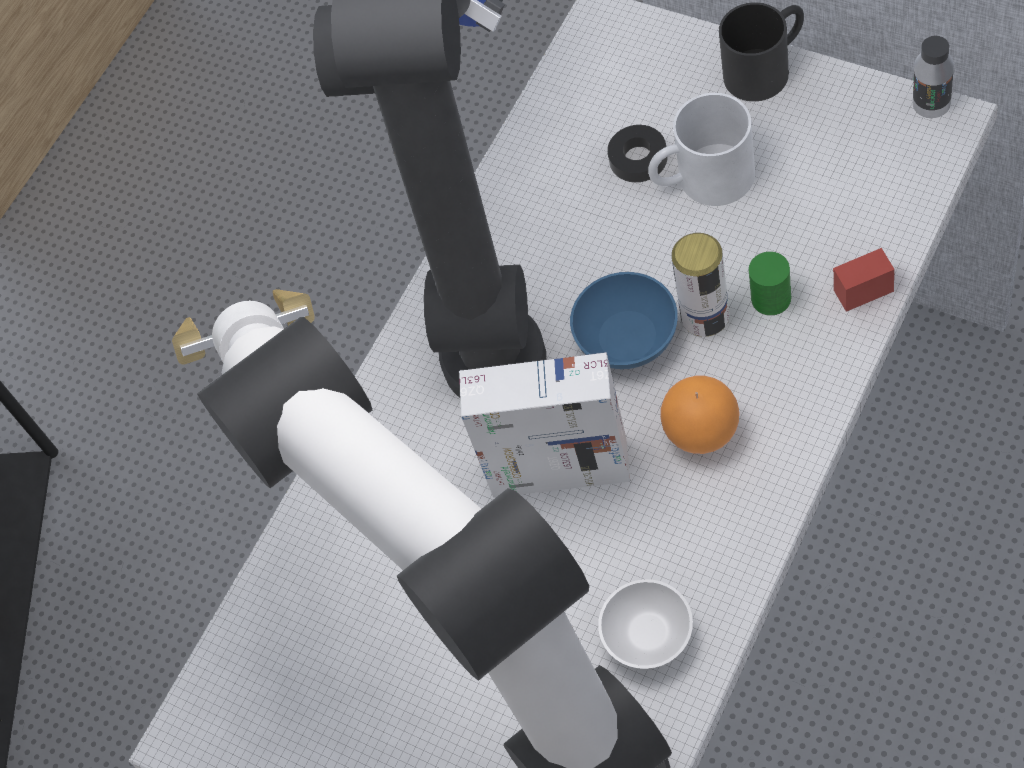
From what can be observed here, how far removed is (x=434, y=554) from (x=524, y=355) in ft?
1.911

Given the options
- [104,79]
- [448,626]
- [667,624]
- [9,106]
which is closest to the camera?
[448,626]

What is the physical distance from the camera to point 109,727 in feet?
8.911

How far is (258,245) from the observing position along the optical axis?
3091 millimetres

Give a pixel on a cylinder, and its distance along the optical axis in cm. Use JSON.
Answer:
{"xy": [770, 283], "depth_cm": 195.5}

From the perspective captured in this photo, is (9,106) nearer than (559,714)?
No

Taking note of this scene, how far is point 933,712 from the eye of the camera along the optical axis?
253.2 cm

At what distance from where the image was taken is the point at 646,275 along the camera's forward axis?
2006 millimetres

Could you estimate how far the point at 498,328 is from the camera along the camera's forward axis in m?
1.891

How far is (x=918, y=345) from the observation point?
9.201 ft

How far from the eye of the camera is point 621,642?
184.8 cm

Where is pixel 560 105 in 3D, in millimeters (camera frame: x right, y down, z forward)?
(58, -331, 2189)

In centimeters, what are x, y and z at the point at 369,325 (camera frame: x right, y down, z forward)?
(-23.1, -9.5, 298.0)

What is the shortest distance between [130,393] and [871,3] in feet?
4.494

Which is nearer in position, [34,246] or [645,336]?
[645,336]

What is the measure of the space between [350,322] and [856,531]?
88.3cm

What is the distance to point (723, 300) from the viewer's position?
6.430 feet

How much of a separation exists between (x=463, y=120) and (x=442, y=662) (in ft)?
4.823

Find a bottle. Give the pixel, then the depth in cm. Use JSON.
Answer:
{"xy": [933, 78], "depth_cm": 203.4}
